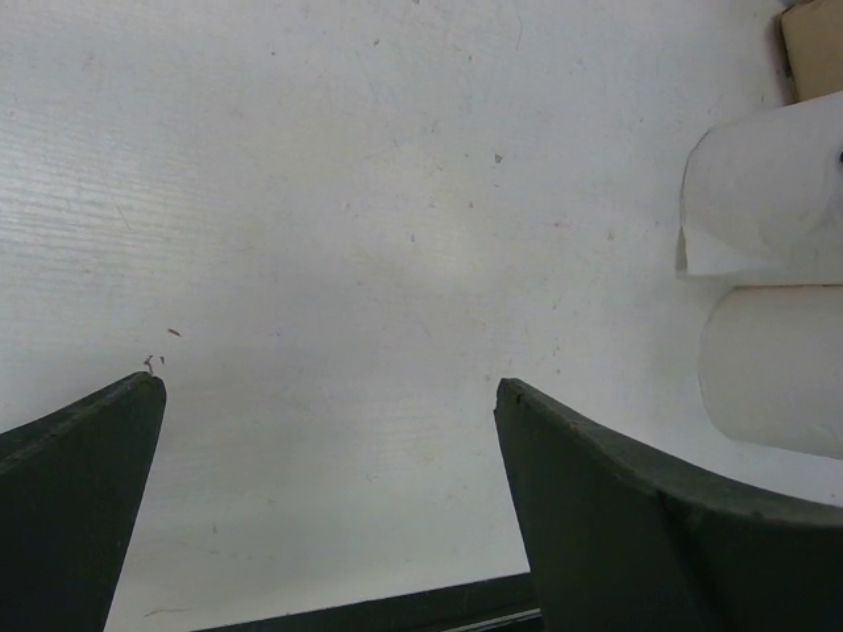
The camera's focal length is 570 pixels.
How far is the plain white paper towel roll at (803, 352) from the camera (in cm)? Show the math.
Real size ≈ 9.8 cm
Opposite edges: (803, 287), (803, 450)
Size in the image = 450 − 287 = 163 px
Distance from the camera = focal length × real size ÷ size in the image = 570 × 9.8 ÷ 163 = 34.3 cm
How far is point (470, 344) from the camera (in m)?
0.292
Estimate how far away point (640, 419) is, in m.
0.353
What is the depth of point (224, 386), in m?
0.235
